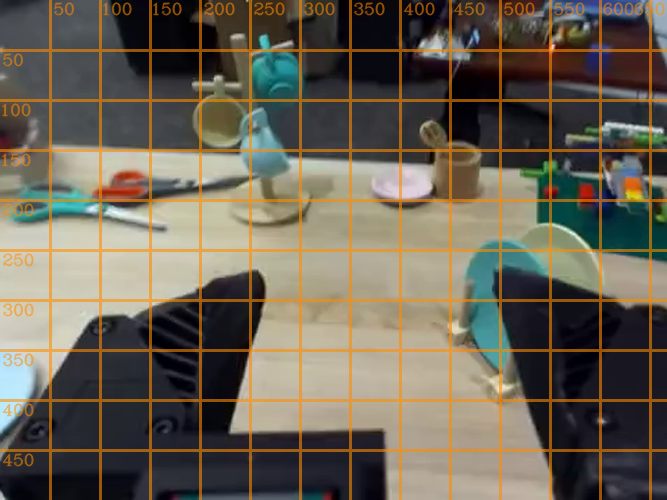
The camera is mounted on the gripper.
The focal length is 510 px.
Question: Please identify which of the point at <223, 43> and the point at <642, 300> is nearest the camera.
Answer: point at <642, 300>

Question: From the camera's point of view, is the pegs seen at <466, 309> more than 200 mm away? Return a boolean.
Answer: true

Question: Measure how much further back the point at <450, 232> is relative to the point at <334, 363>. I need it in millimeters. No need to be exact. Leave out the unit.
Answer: 137

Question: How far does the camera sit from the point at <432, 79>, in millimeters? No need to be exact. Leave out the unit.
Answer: 3260

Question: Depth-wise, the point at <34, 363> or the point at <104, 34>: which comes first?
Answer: point at <34, 363>

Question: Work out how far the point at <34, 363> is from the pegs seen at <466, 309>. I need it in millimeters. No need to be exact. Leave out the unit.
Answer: 385

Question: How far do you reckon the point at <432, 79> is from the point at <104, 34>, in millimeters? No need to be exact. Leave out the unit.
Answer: 2647

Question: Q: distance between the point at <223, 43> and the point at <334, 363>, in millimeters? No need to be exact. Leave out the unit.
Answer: 3112

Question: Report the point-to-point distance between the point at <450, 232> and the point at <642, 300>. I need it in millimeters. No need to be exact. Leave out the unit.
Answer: 215

